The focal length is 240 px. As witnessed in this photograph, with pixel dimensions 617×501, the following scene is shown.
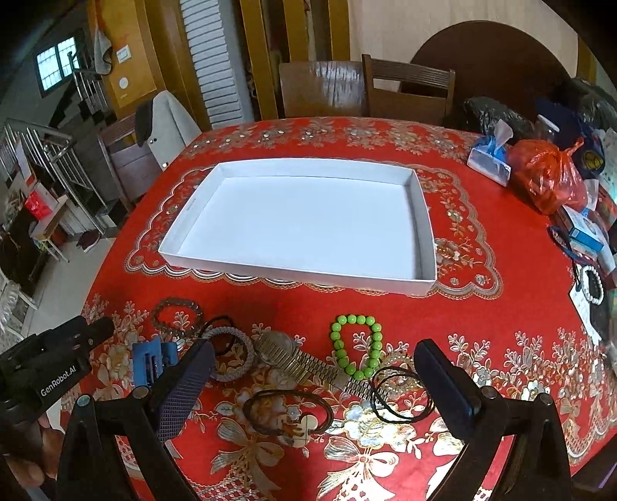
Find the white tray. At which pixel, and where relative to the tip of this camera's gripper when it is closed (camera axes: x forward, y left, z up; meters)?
(293, 270), offset (0.105, 0.018, 0.040)

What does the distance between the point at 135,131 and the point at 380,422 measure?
108.6 centimetres

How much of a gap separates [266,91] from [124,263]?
37.90 inches

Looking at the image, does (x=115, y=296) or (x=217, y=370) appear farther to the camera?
(x=115, y=296)

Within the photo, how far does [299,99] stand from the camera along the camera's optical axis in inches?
31.95

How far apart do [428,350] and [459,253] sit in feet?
0.777

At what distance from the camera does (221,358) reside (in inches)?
8.64

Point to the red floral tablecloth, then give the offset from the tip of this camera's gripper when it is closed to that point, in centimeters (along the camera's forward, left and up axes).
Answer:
(501, 320), offset (8.3, -22.7, -2.0)

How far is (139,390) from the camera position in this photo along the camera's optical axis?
62 mm

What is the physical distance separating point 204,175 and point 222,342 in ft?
1.135

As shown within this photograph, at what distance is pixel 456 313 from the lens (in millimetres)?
225

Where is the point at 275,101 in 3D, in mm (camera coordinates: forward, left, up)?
(870, 164, 788)

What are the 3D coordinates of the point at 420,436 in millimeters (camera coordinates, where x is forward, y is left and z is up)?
(162, -100, -149)

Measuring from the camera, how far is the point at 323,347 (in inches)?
8.69

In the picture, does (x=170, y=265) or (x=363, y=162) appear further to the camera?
(x=363, y=162)

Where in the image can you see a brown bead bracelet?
(177, 310)

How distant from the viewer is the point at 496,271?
249mm

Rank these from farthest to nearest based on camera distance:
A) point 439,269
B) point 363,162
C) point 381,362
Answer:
point 363,162 > point 439,269 > point 381,362

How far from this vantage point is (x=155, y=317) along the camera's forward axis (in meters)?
0.248

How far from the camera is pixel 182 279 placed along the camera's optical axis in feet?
0.909
